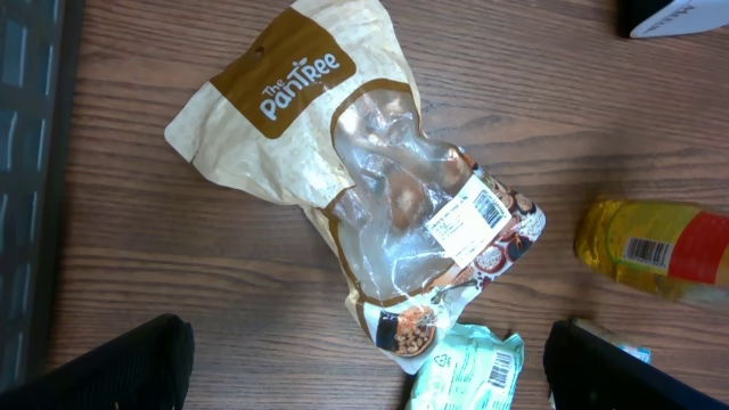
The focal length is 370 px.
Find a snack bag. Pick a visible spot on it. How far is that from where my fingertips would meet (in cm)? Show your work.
Where the fingertips would meet: pixel (362, 336), depth ≈ 9.5 cm
Snack bag: pixel (330, 160), depth ≈ 20.7 cm
Forward = object depth − fingertip depth = 20.7 − 9.5 = 11.2 cm
Right of the fingertips ≈ -1.9 cm
Down from the fingertips ≈ -5.9 cm
Distance = √(forward² + right² + down²) = √(11.2² + (-1.9)² + (-5.9)²) = 12.8 cm
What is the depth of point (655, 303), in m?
0.309
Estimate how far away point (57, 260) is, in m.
0.228
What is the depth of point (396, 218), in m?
0.232
